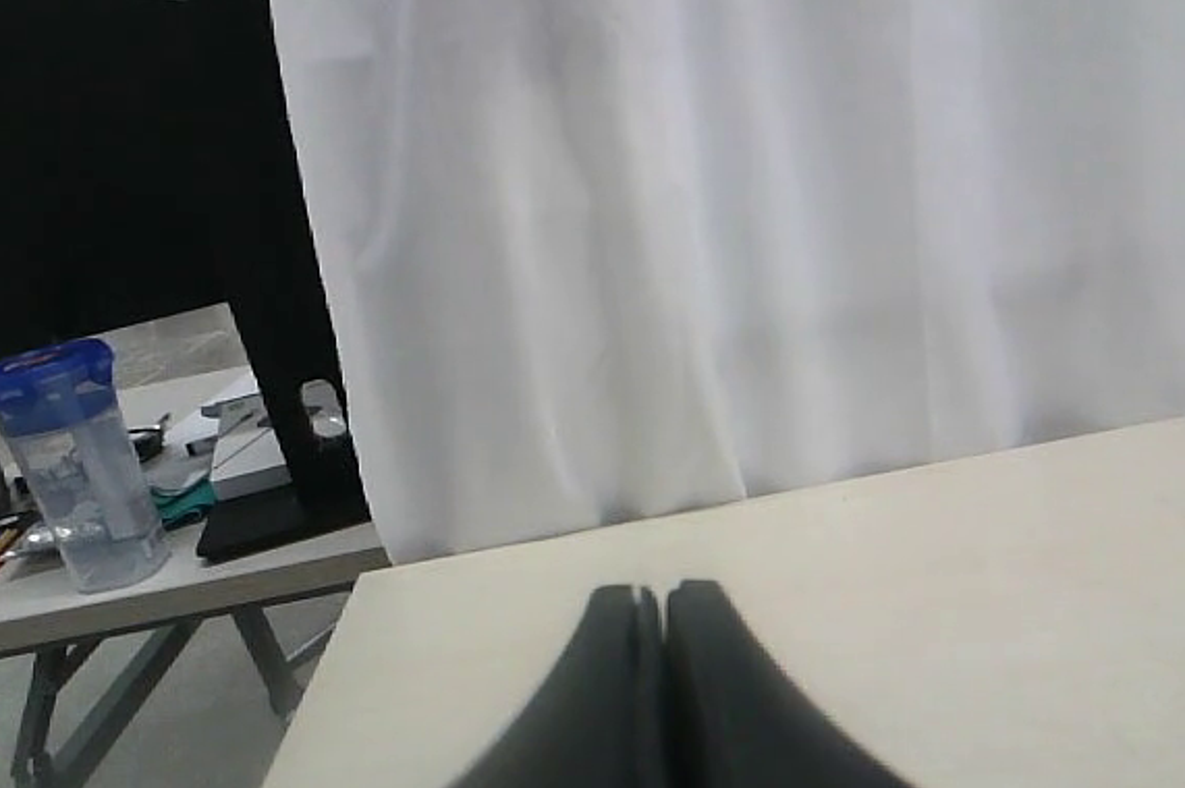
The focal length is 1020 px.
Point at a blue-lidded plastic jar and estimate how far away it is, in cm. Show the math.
Position in the image: (57, 403)
Opposite edges: (43, 351), (110, 588)
Apparent span = √((110 - 43)² + (588 - 351)²) = 246 px
Actual span ≈ 18.4 cm
Distance from the camera = focal length · actual span / apparent span = 1020 · 18.4 / 246 = 76.3 cm
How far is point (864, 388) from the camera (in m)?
0.712
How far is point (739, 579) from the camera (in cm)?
62.9
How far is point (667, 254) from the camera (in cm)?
64.5
